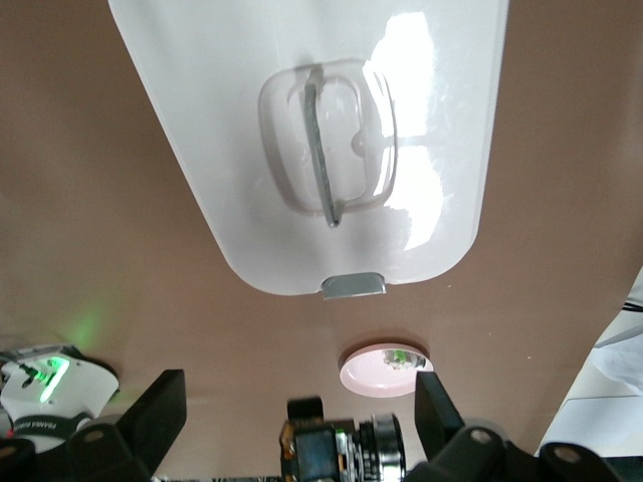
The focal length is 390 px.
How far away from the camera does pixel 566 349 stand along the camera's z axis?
74.6 centimetres

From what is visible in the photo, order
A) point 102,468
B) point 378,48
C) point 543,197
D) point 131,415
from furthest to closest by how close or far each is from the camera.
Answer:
point 543,197 > point 378,48 > point 131,415 > point 102,468

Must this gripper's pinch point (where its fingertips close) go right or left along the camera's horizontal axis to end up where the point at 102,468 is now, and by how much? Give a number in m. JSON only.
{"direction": "left", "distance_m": 0.040}

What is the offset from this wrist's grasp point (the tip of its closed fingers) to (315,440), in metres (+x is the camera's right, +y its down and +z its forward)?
(0.004, 0.069, 0.097)

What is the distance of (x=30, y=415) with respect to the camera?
704 millimetres

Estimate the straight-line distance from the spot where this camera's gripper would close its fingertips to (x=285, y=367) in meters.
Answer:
0.65

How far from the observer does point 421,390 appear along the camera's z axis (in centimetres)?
14.0

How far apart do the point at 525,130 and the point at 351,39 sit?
29.4 centimetres

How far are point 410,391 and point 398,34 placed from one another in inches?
28.74

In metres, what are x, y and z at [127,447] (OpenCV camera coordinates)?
(-0.051, 0.053, 0.101)

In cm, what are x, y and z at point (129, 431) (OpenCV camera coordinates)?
(-5.8, 5.5, 11.4)

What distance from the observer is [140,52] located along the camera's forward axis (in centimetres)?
24.4

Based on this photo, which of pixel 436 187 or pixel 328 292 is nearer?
pixel 436 187

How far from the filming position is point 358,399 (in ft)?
2.88

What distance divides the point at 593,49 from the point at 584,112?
68mm

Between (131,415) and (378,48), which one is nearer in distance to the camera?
(131,415)

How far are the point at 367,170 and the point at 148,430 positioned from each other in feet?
0.77

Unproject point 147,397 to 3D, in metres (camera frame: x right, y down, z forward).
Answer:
(-0.058, 0.050, 0.126)

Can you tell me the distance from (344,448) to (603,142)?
17.64 inches

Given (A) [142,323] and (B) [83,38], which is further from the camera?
(A) [142,323]

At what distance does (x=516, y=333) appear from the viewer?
70.9 cm

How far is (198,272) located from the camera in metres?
0.60

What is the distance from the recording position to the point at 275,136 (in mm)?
287

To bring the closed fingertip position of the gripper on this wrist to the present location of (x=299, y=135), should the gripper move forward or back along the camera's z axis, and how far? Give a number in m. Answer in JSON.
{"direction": "forward", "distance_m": 0.122}

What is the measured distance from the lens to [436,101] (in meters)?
0.27

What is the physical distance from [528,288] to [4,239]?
79.5 centimetres

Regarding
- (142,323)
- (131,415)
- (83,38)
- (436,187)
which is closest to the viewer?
(131,415)
